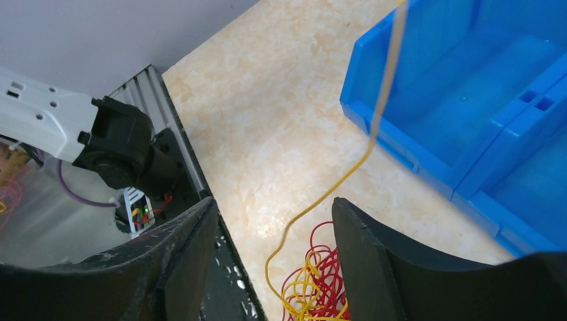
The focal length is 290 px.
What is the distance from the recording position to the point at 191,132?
1.571 feet

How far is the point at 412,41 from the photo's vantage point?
0.315 meters

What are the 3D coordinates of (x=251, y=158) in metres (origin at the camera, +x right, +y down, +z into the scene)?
(-0.046, -0.005, 0.409)

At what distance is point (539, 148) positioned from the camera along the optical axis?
276mm

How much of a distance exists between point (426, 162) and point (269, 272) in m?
0.203

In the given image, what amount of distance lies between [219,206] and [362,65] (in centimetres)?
25.1

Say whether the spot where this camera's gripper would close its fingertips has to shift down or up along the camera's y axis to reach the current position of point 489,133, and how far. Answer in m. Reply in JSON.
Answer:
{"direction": "up", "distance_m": 0.041}

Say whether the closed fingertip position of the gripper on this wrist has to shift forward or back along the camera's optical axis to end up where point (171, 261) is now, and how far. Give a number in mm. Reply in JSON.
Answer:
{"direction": "back", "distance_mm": 63}

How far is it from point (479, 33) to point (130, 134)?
0.445 m

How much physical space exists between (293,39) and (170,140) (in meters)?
0.267

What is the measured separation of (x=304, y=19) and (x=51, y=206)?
0.561 m

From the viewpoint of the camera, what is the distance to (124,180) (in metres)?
0.345

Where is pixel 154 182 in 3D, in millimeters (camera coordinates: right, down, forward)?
(-175, 27, 390)

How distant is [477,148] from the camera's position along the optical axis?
0.711 ft

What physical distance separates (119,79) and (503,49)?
668 mm

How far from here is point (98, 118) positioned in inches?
12.73

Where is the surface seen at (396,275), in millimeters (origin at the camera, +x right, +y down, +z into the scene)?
(28, 28, 70)

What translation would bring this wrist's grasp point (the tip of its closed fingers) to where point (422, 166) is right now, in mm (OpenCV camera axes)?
(132, -17, 117)

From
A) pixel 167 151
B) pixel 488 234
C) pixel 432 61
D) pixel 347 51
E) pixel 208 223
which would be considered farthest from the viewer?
pixel 167 151

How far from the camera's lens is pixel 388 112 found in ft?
1.174

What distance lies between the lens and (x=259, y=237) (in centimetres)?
35.2

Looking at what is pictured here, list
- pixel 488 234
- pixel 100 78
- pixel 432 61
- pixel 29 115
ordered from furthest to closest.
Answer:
pixel 100 78, pixel 432 61, pixel 29 115, pixel 488 234

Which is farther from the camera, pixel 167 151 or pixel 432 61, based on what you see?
pixel 167 151

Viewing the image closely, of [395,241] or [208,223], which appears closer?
[395,241]

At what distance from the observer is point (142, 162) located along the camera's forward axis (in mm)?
343

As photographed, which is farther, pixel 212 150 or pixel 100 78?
pixel 100 78

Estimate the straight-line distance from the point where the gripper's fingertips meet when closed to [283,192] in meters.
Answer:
0.218
